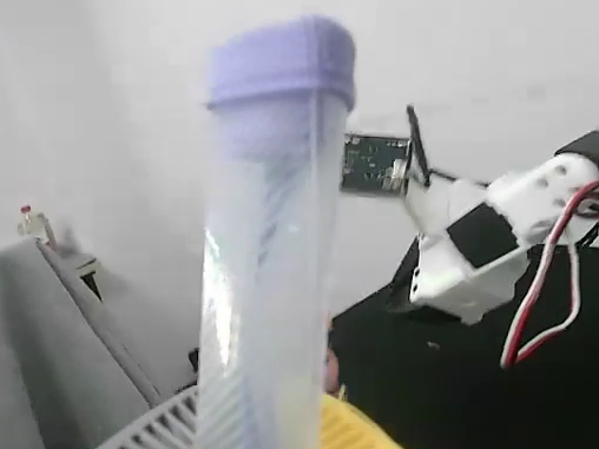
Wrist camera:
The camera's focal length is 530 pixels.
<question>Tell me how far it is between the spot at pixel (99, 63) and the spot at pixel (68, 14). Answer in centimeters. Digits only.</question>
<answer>16.7</answer>
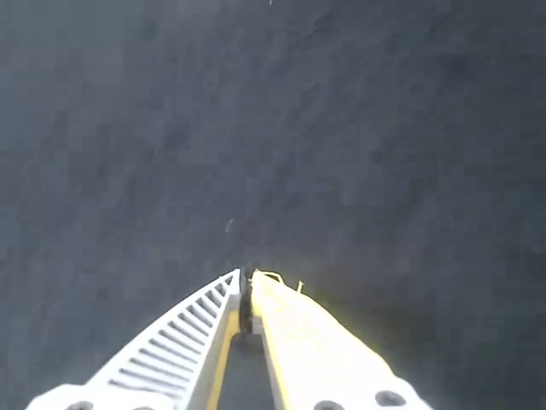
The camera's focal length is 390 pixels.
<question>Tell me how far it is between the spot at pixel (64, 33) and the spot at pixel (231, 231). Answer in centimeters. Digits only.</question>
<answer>16.0</answer>
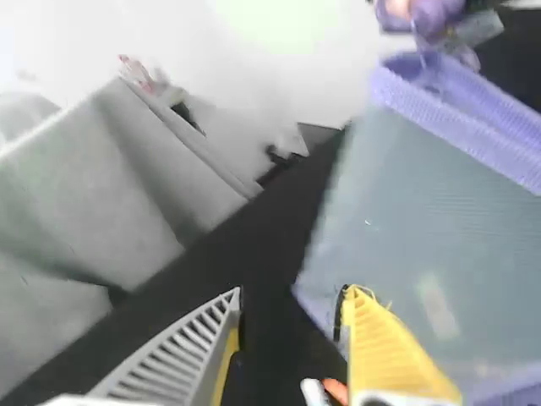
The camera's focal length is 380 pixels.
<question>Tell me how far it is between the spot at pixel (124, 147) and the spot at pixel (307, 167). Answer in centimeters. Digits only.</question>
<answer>31.7</answer>
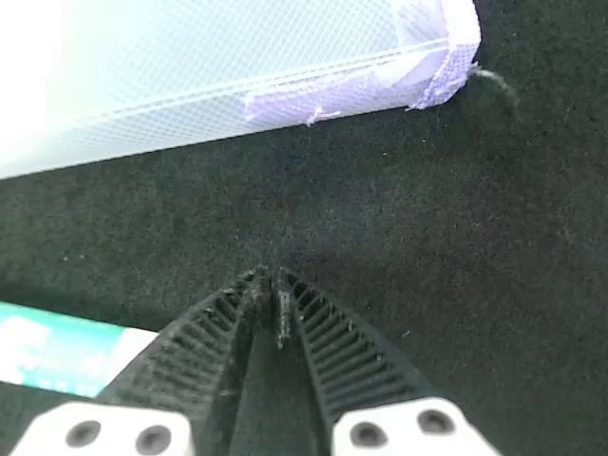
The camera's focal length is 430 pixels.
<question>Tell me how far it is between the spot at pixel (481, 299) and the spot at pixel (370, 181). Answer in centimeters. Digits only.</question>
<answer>6.0</answer>
